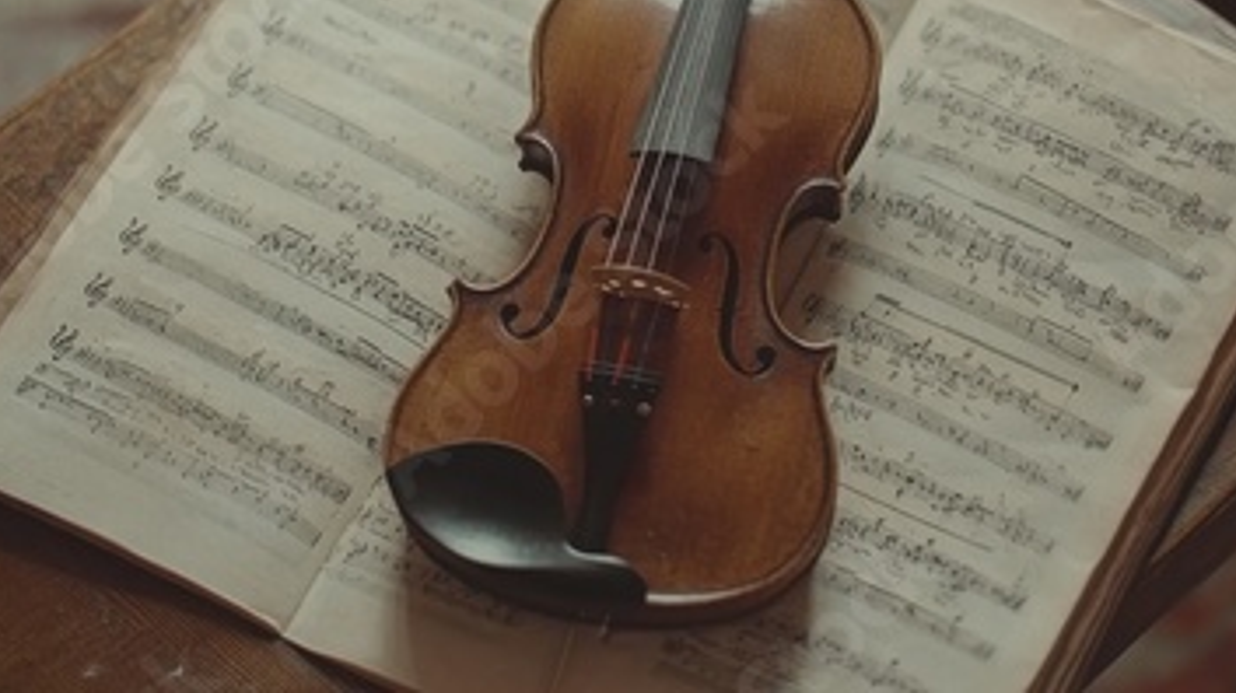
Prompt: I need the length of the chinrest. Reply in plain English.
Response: I'd guess 0.4 feet.

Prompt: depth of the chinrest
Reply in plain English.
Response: Looks like 4.4 feet.

